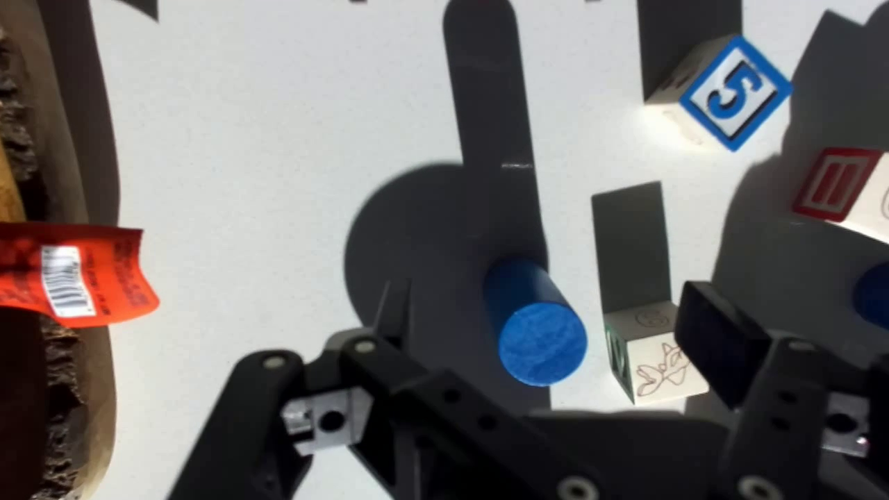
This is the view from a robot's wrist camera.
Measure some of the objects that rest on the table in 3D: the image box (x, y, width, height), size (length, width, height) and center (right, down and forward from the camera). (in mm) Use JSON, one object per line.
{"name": "blue cylinder", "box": [483, 258, 105, 128], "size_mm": [30, 27, 61], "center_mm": [30, 22, 192]}
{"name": "wooden alphabet block", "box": [646, 35, 146, 116], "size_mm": [33, 32, 30], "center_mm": [98, -57, 190]}

